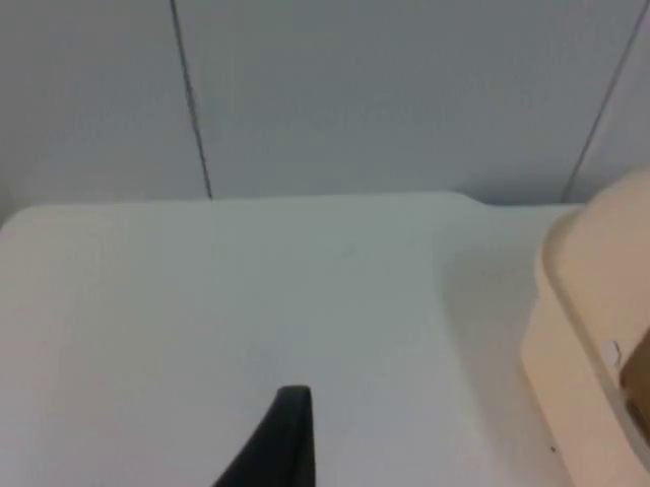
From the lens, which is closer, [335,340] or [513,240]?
[335,340]

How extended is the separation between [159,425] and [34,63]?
0.330 metres

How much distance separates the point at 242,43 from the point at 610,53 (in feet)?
1.080

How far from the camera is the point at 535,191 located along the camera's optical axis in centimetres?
70.7

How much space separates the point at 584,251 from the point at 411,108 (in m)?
0.241

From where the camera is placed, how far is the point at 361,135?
0.629 m

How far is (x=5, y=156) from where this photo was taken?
0.629 meters

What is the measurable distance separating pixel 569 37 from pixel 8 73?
493 millimetres

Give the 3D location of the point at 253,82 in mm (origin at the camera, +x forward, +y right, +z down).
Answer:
(572, -69, -158)

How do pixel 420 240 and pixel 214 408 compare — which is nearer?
pixel 214 408

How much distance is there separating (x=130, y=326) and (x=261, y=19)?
29.6 cm

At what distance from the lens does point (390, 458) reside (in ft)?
1.615

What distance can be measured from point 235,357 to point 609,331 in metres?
0.308

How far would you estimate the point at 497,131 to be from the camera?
63.4 cm

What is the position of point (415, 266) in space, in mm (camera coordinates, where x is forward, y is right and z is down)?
(628, 88, 12)

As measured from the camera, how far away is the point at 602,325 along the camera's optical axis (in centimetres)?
40.4

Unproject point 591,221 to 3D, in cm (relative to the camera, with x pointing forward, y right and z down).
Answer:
(43.3, 18.1, -2.3)

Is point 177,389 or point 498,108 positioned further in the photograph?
point 498,108

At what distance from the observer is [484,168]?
0.675 metres

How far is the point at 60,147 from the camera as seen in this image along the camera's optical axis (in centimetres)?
62.2

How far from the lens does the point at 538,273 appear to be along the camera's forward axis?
45.9 cm
